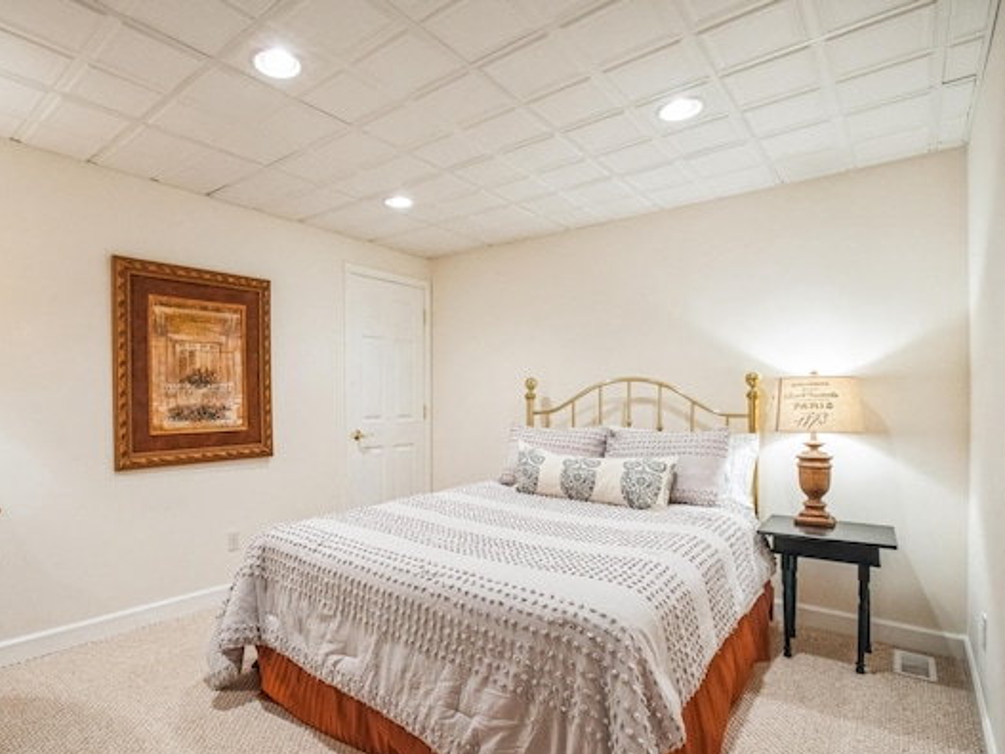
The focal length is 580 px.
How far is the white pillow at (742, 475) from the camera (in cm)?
302.7
